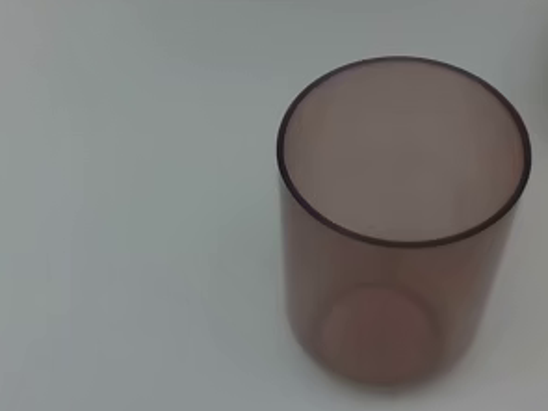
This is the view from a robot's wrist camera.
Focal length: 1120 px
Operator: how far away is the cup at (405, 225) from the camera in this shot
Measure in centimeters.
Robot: 34.5 centimeters.
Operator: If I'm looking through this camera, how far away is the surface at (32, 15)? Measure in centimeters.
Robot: About 46.5 centimeters.
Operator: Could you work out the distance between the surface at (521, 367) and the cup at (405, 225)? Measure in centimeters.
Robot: ~6.0 centimeters
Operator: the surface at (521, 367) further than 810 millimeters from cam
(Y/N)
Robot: N
